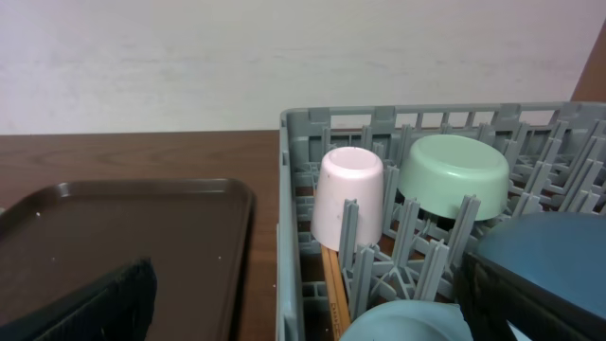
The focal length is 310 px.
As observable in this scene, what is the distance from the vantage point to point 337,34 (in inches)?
21.00

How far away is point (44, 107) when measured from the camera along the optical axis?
0.586 m

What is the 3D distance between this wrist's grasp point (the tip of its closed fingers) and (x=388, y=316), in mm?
95

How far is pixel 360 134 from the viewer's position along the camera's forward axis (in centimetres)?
45.1

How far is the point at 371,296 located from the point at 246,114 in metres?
0.444

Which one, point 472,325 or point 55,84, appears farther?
point 55,84

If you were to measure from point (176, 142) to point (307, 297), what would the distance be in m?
0.424

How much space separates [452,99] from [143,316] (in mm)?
633

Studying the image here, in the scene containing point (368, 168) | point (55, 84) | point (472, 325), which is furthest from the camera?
point (55, 84)

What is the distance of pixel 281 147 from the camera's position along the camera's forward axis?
0.324 meters

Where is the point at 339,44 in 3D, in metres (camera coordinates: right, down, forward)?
(0.069, -0.219, 0.542)

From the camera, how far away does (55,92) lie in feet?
1.877

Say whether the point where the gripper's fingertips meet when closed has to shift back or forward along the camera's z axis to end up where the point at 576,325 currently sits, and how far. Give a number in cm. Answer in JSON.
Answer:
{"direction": "back", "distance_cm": 3.7}

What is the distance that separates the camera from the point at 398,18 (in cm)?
52.0

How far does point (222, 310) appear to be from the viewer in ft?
0.886

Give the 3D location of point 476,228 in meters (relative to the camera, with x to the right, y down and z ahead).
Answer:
(0.183, 0.062, 0.317)

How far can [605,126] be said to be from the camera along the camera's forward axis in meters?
0.432

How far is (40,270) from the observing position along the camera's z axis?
12.09 inches

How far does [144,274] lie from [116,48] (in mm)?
586

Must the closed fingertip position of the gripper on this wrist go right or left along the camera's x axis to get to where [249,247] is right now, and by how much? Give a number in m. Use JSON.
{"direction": "left", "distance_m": 0.056}

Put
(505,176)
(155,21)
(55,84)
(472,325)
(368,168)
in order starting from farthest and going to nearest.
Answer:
(55,84) > (155,21) > (505,176) > (368,168) > (472,325)

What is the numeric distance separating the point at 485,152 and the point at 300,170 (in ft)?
0.762

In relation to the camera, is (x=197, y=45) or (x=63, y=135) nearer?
(x=197, y=45)

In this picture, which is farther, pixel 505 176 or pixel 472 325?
pixel 505 176

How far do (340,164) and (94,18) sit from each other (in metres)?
0.519

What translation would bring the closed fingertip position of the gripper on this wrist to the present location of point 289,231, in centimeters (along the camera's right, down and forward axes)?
(-0.7, 0.8, 11.8)

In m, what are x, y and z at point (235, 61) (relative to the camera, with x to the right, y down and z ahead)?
(-0.117, -0.196, 0.555)
